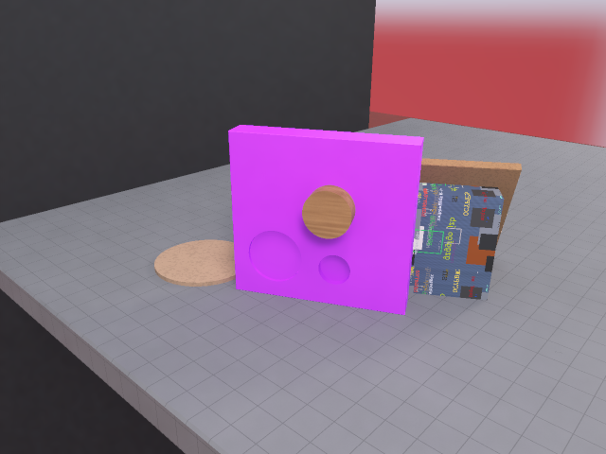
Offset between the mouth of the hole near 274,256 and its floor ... 3 millimetres
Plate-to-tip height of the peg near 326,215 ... 15 millimetres
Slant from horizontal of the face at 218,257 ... 0°
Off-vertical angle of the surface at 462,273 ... 0°
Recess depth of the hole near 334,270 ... 6 millimetres
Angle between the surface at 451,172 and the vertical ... 27°
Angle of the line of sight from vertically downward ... 67°
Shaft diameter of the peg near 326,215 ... 39 millimetres
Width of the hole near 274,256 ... 47 millimetres
